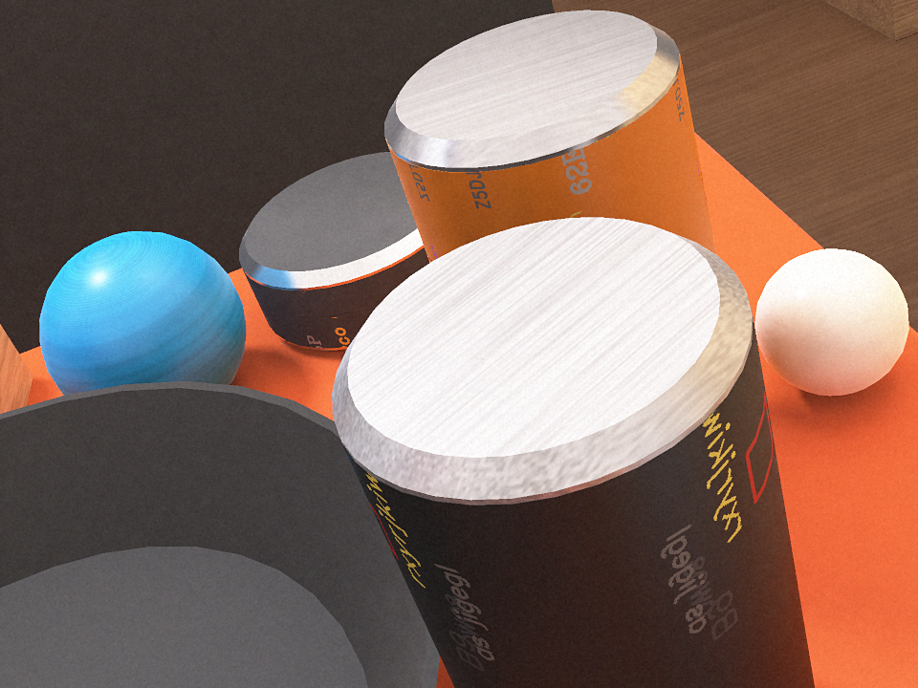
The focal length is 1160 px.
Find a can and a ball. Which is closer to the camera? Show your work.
Can: at (332, 251), depth ≈ 39.3 cm
Ball: at (832, 322), depth ≈ 29.6 cm
Compare the depths: 29.6 < 39.3
Closer to the camera: ball
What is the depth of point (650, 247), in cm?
18.4
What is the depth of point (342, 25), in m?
0.63
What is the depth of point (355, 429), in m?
0.17
